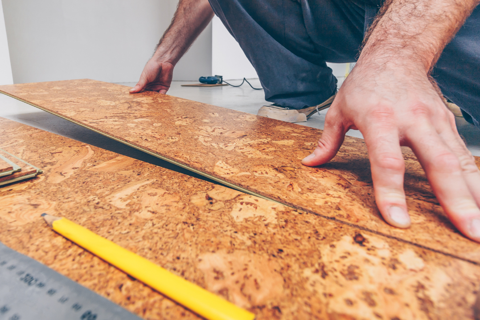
Please tell me the depth of point (x=415, y=0) as seen from the camera. (Unit: centimeters)

46.2 cm

Please tell me the depth of the white sneaker located at (x=292, y=112) as seen from the camera. (Unit: centimeters)

86.0 cm

Please tell me the depth of point (x=275, y=18) as seen from the camera. (Unit: centimeters)

81.9 cm

Please tell me the depth of point (x=474, y=213) as seen from the camera. (Unit: centimeters)

36.2 cm

Please tell me the depth of point (x=461, y=193) as seen from the camera. (Unit: centimeters)

36.3 cm

What's the as-the-crow-flies distance from point (x=415, y=0) to the white sneaker located at (x=292, y=112), in centimeters?

42.2 cm

Calculate the distance from point (x=461, y=193) to point (x=474, y=213). (Unit: centimeters)

2.5 cm

